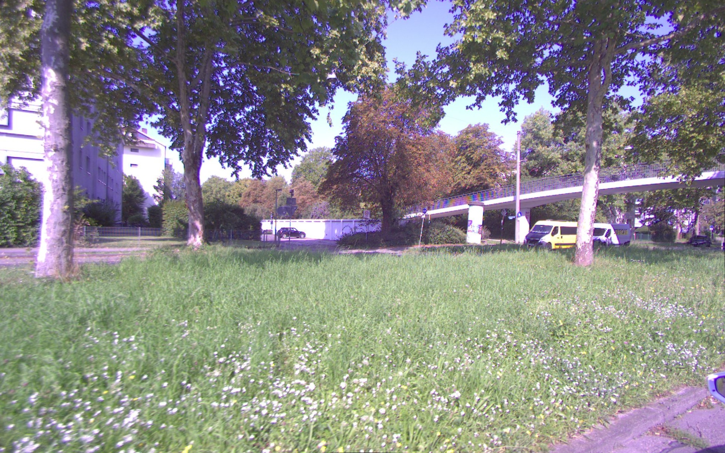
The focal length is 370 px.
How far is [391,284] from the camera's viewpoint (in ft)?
19.1

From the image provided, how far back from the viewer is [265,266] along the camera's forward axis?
7332 mm

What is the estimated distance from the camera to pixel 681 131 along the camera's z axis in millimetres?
17502

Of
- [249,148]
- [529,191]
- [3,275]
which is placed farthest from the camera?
[529,191]

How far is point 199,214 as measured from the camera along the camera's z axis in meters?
18.5

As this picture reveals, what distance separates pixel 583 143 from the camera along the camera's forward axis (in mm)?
10825

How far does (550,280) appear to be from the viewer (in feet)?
23.2

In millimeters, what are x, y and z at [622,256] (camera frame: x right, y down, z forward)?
(8939, 897, 12902)

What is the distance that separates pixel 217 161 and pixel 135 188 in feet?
175

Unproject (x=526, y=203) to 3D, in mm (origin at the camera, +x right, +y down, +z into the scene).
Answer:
(17702, -2701, 40750)

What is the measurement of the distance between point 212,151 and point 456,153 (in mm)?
41247

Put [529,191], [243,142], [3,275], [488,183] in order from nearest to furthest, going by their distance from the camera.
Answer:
[3,275] < [243,142] < [529,191] < [488,183]

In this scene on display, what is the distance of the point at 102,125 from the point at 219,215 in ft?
30.5

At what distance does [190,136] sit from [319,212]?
1648 inches

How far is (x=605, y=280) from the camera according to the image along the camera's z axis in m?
7.47

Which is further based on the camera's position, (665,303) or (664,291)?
(664,291)

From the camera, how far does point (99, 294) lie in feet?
14.8

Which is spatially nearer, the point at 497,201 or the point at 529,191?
the point at 529,191

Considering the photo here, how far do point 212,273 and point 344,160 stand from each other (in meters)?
23.1

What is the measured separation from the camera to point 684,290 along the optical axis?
6371 millimetres

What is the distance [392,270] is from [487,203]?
39219 mm

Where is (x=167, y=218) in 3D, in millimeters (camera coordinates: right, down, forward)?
(-16323, -882, 30709)

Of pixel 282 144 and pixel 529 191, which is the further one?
pixel 529 191
